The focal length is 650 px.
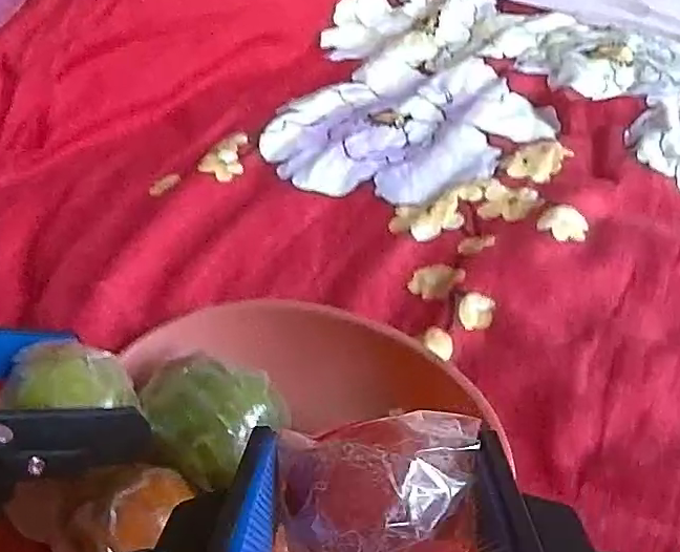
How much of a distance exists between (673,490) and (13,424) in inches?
7.39

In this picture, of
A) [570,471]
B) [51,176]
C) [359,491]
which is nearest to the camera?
[359,491]

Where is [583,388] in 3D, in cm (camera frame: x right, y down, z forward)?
(8.1, 3.8, 20.2)

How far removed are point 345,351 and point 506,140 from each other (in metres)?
0.164

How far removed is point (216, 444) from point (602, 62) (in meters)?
0.356

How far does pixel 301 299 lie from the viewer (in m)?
0.261

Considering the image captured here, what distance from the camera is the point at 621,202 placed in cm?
26.7

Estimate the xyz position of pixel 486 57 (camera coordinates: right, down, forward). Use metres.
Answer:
(0.098, -0.149, 0.411)

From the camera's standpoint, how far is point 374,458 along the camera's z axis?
0.336ft

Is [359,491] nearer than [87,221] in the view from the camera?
Yes

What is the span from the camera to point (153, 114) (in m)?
0.414

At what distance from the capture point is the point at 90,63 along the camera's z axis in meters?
0.389

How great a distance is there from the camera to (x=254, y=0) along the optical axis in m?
0.428

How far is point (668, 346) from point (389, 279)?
112 millimetres

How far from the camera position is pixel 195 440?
184 mm

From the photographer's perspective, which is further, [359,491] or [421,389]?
[421,389]

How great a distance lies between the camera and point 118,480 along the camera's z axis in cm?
17.6

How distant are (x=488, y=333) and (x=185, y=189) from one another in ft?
0.548

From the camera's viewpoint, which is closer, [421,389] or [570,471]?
[570,471]

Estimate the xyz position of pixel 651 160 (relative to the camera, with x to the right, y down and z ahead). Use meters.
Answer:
(0.150, -0.057, 0.284)

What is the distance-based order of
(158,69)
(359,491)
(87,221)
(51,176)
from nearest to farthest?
(359,491)
(87,221)
(51,176)
(158,69)

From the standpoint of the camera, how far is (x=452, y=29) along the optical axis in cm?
45.1

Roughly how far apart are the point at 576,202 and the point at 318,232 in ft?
0.380
